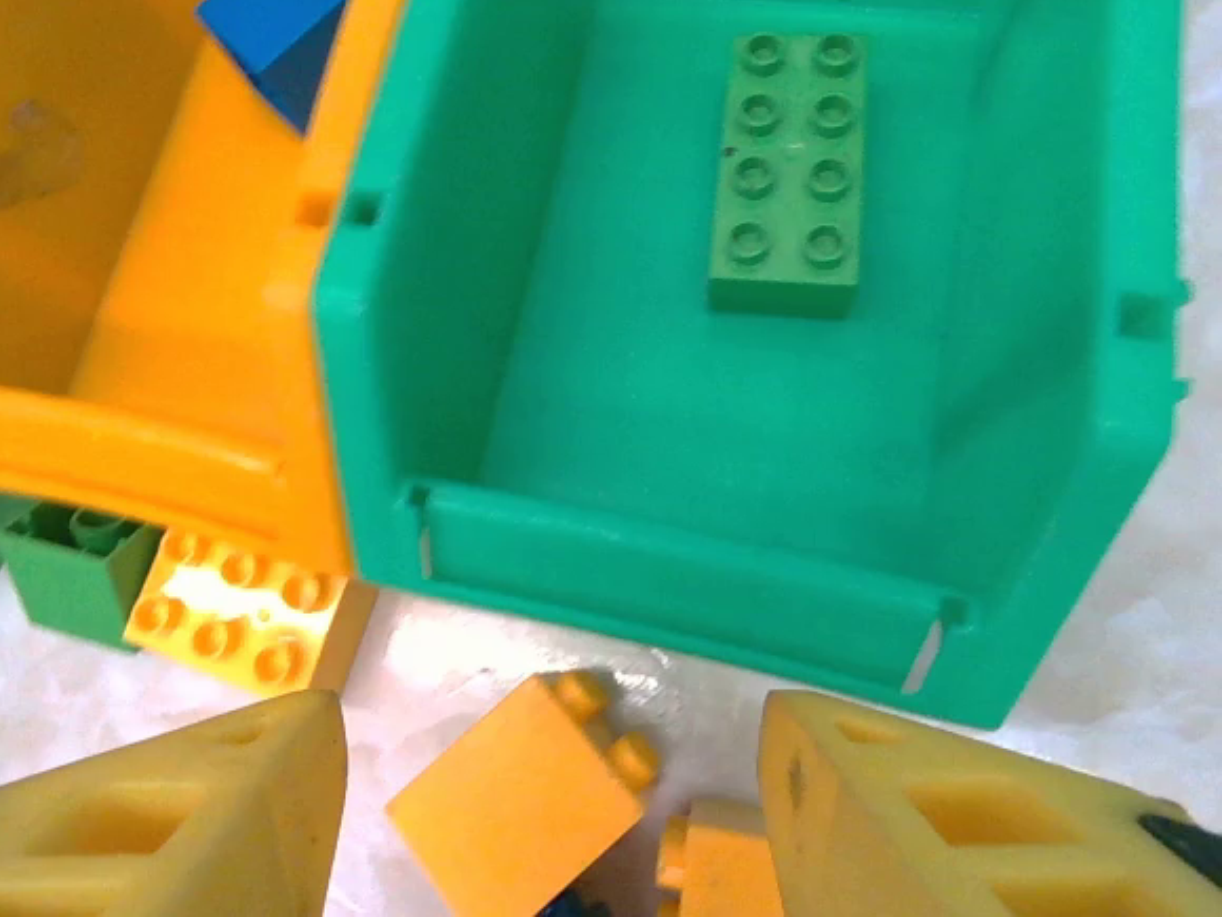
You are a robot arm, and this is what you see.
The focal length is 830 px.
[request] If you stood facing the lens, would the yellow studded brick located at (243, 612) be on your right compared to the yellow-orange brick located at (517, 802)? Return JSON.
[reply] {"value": "yes"}
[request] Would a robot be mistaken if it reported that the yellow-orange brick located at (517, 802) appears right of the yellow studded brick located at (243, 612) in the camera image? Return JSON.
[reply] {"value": "no"}
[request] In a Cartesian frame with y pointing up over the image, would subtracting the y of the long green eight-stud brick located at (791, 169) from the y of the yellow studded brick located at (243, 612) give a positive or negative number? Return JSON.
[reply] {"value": "negative"}
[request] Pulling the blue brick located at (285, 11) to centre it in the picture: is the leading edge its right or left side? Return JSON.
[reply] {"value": "right"}
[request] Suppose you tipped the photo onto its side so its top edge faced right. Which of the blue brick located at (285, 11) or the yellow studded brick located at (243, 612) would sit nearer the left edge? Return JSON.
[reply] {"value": "the yellow studded brick"}
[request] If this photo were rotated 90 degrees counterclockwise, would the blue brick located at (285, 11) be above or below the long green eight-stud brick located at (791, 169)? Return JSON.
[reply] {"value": "below"}
